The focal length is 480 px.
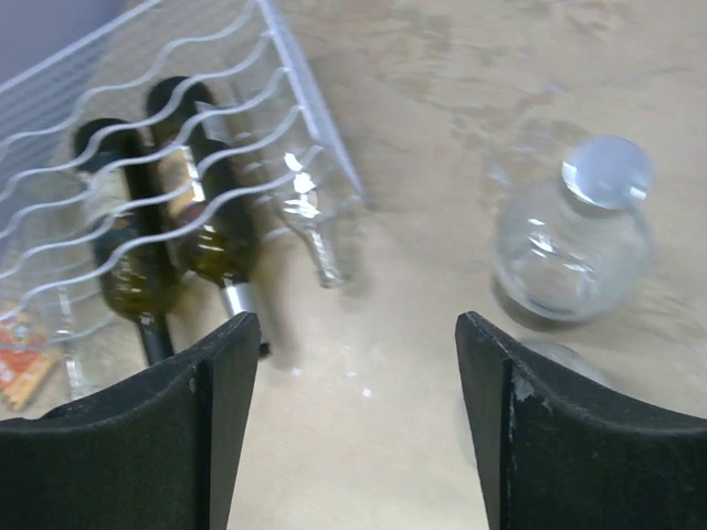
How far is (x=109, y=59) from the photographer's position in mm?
459

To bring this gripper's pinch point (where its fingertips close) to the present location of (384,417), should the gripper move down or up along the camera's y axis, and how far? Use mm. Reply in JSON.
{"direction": "down", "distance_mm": 118}

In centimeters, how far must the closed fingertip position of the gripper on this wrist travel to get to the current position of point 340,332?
30.6

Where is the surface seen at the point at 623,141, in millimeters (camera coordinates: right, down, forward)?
(113, -51, 198)

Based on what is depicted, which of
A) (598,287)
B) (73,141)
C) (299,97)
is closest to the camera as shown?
(598,287)

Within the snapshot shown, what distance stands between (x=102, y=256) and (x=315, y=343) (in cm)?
21.7

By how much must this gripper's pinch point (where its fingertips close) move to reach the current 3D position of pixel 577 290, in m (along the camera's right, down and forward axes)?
(0.129, -0.003, 0.127)

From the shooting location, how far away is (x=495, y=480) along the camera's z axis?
108mm

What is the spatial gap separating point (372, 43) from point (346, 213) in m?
0.197

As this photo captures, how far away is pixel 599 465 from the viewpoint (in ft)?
0.199

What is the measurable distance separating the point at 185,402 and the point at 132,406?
0.012 metres

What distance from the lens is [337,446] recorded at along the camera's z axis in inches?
16.79

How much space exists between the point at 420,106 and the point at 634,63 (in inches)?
7.97

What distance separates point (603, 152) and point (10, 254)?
0.634 meters

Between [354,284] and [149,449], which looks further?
[354,284]

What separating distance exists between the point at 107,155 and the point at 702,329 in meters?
0.560

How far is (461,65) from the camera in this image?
1.606 feet

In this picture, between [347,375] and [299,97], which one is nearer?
[299,97]

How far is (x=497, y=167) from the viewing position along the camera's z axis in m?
0.452

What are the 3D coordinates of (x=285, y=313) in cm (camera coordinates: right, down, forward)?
(-6.6, 4.7, 47.1)

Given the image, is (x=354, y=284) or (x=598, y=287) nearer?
(x=598, y=287)

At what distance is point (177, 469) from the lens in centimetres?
8.4

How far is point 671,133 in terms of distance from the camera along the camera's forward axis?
0.418 metres

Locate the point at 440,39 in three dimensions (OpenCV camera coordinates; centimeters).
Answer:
(9.1, -23.7, 50.4)

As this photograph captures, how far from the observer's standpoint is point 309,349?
45.6cm

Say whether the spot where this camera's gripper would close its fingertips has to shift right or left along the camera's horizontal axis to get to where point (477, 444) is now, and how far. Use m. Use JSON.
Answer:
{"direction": "right", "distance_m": 0.031}

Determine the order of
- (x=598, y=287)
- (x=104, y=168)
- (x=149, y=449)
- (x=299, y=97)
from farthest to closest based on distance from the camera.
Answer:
(x=104, y=168)
(x=299, y=97)
(x=598, y=287)
(x=149, y=449)
